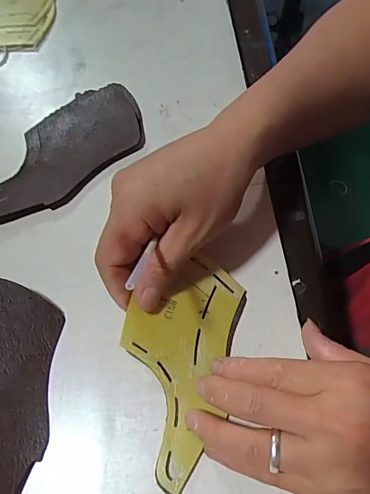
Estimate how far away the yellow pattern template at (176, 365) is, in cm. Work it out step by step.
Endpoints: (198, 259), (159, 487)
Real span ≈ 14.5 cm
Span in the image = sqrt((198 - 159)^2 + (487 - 259)^2) = 231 px
Focal length ≈ 390 px
Distance = focal length * real span / span in the image = 390 * 14.5 / 231 = 24.5 cm
